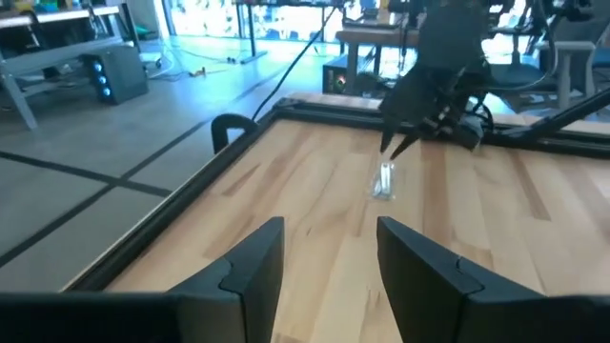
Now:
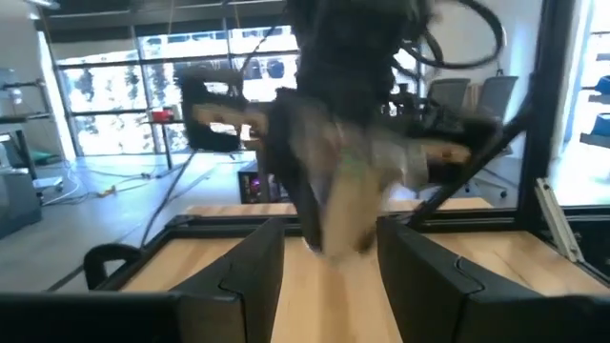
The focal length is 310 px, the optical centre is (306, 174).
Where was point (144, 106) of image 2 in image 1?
out of view
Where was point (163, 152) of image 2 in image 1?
[247, 37]
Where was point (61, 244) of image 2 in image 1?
[164, 115]
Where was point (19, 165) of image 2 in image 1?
[126, 38]
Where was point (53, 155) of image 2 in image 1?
[150, 32]
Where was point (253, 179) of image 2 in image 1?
[336, 75]
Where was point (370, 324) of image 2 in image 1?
[471, 221]
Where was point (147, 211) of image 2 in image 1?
[233, 96]
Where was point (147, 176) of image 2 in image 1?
[232, 61]
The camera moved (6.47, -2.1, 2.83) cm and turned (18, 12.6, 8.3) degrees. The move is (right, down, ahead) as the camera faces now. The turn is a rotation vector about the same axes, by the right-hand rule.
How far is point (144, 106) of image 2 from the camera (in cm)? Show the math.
Match in image 1: out of view, so can't triangulate
Estimated depth ≈ 458.2 cm
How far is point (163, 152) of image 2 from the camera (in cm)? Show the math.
Match in image 1: (247, 37)
Lens distortion: small
Corrected for the turn = (247, 37) rotated by (-18, -12.6, -8.3) degrees = (167, 151)
Shift in x = 167 - 163 = 4 px, too small to triangulate
Estimated depth ≈ 476.4 cm
